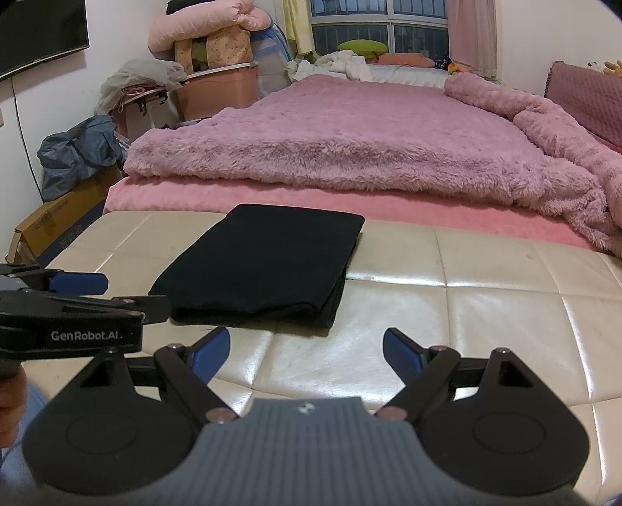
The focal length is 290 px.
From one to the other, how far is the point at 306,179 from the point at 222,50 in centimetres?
163.5

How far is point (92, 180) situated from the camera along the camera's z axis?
1106 mm

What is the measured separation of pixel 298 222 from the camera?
1.478 ft

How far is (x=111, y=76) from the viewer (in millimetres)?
1095

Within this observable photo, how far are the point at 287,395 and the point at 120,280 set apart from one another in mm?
357

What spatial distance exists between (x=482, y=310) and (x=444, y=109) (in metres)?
1.104

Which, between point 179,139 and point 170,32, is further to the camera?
point 170,32

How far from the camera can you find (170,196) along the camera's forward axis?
0.624 m

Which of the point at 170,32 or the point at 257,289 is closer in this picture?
the point at 257,289

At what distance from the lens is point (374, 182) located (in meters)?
0.526

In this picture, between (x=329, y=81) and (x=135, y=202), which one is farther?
(x=329, y=81)

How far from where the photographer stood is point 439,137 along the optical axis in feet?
2.202

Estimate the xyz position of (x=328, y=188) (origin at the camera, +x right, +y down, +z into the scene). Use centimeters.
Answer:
(3.9, -14.5, 56.4)

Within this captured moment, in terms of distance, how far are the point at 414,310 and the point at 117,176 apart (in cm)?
155.7

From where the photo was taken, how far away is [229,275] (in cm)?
36.6

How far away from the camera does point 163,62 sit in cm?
120.5

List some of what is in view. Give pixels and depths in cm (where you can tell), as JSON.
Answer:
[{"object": "cardboard box", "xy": [58, 218]}, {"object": "folded pants", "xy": [264, 269], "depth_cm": 37.2}]

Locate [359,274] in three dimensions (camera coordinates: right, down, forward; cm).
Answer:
(6.9, 1.7, 39.3)
